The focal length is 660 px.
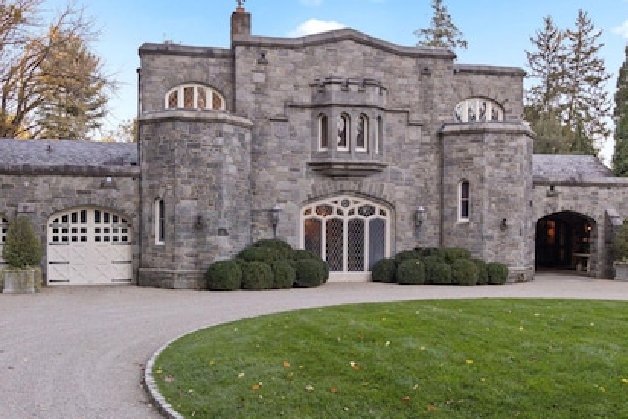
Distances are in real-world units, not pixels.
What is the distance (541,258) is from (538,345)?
66.5ft

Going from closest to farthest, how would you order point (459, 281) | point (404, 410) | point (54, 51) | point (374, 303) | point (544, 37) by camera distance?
point (404, 410), point (374, 303), point (459, 281), point (54, 51), point (544, 37)

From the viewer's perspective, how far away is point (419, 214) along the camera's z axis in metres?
20.5

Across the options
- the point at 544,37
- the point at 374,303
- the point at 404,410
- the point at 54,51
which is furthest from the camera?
the point at 544,37

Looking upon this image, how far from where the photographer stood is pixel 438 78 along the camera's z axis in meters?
21.0

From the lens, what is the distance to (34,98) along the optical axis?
102 feet

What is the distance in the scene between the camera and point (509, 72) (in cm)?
2165

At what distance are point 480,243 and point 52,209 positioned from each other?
12.5 meters

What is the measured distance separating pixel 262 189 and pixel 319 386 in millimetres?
12496

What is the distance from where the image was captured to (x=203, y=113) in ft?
58.7

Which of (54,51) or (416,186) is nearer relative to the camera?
(416,186)

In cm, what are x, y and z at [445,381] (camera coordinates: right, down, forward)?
(144, 188, 739)

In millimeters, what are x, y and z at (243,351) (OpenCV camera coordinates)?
(-986, 1959, 9225)

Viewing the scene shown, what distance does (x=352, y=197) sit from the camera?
2041 centimetres

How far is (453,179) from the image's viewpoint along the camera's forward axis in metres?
20.6

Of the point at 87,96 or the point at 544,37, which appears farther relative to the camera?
the point at 544,37

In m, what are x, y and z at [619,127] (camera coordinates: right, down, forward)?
(16.32, -4.42, 35.70)

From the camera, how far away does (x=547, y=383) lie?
723 centimetres

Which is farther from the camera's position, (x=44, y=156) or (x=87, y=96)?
(x=87, y=96)

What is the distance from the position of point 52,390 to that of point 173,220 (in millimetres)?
10340

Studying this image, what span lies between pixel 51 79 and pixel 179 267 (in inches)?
655

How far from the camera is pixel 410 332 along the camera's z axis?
977 cm

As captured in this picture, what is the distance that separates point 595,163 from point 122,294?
2064 cm
